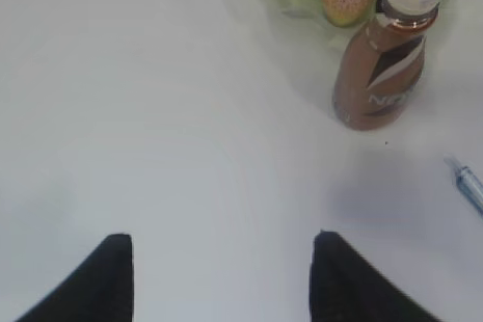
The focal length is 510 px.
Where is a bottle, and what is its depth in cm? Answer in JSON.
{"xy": [382, 58], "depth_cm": 34.5}
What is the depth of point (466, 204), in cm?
40.5
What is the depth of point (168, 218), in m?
0.418
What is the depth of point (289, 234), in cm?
40.6
